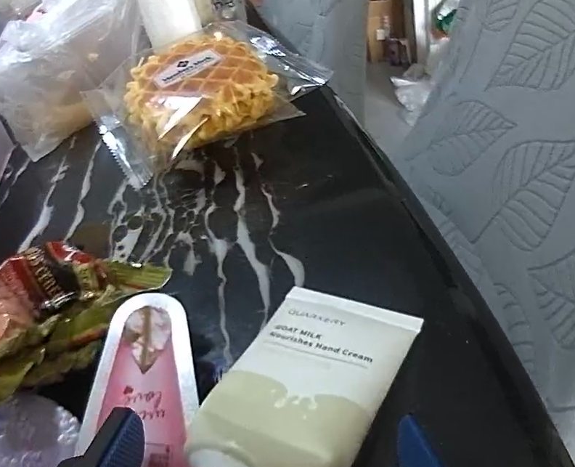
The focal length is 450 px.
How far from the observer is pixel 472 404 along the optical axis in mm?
129

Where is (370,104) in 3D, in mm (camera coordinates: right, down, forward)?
(349, -547, 1817)

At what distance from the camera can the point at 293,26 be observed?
65.6cm

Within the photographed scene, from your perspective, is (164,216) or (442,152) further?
(442,152)

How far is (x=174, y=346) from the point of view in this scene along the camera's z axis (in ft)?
0.458

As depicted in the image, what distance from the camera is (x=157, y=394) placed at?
0.127m

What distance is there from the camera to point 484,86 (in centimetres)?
42.9

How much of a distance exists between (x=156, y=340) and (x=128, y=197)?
0.138 meters

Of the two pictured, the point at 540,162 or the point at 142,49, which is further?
the point at 142,49

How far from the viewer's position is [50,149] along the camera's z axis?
336 millimetres

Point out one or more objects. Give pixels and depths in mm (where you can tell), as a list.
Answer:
- pink pouch (143, 401)
- wrapped waffle (208, 89): 232 mm
- hand cream tube (310, 416): 112 mm
- lilac sachet (5, 452): 105 mm

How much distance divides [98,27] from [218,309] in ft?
0.886

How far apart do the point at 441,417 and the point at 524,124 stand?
34.7 centimetres

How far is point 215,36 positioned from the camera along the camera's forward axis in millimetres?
270

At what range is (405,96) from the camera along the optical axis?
1736 mm

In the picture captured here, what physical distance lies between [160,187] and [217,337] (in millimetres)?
121

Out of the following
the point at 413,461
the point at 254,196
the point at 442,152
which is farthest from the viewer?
the point at 442,152

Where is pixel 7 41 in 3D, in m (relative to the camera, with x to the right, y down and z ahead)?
(-0.251, -0.187, 0.326)
